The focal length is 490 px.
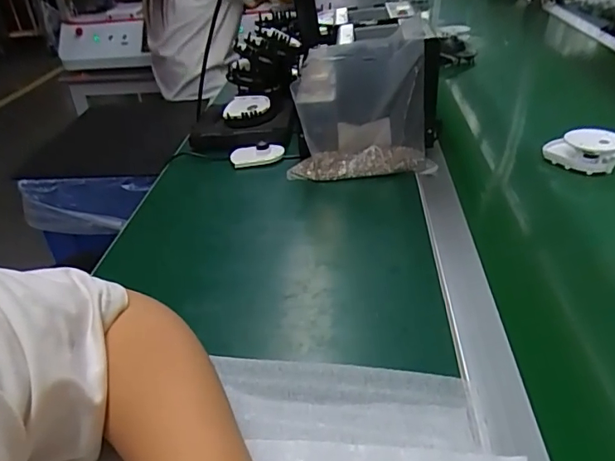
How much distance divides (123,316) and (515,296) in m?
1.787

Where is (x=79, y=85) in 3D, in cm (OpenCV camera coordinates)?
(-98.7, -62.3, 208.2)

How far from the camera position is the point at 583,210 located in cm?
145.9

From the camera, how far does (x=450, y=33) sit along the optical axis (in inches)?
46.44

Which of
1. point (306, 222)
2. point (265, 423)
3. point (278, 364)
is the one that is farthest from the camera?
point (306, 222)

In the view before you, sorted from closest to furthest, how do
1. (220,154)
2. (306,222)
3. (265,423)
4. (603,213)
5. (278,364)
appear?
(265,423) → (278,364) → (306,222) → (220,154) → (603,213)

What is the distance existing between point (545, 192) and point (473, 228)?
349mm

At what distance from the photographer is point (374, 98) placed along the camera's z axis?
61.7 cm

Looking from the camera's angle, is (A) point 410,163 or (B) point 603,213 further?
(B) point 603,213

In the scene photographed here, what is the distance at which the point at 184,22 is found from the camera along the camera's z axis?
1495mm

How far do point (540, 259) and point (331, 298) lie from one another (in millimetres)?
1467

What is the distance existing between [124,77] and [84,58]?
0.252m

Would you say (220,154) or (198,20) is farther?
(198,20)

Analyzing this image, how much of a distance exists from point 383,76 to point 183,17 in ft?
3.624

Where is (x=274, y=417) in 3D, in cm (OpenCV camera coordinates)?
(-2.3, 12.9, 33.1)

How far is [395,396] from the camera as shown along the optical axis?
0.343 metres

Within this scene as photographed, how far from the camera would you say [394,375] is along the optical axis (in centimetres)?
35.7

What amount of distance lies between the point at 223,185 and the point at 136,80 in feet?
4.949

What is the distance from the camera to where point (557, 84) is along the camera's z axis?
1.562m

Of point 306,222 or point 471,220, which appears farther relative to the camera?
point 471,220

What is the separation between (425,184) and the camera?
2.115 ft

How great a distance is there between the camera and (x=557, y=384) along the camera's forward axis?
171.6 cm

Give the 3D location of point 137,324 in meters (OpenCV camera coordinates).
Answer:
(-0.111, 0.061, 0.308)
